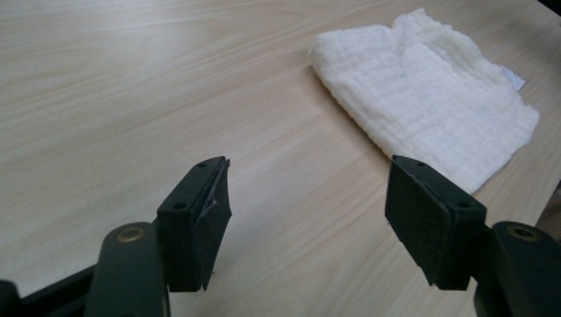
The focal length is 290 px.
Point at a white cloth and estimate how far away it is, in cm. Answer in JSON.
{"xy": [431, 99], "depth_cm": 23.1}
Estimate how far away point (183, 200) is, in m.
0.073
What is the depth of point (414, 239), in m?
0.079
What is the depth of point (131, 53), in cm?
18.2
